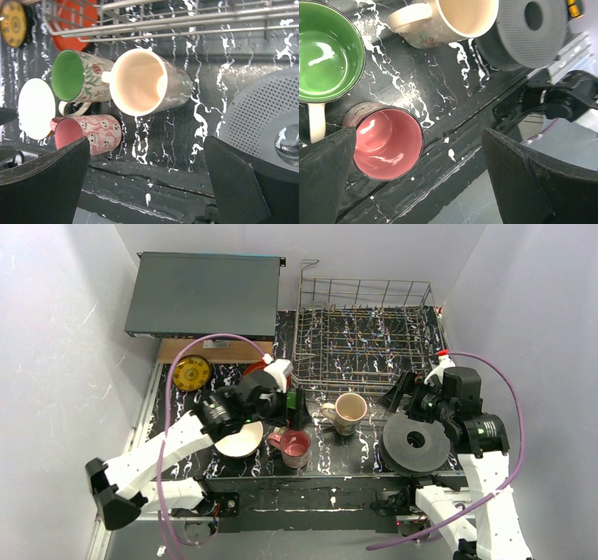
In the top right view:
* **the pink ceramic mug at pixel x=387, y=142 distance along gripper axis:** 93 millimetres
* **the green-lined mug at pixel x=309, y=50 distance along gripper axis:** 163 millimetres
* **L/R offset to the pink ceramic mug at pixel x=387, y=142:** 51 millimetres to the left
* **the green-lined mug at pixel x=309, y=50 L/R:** Left
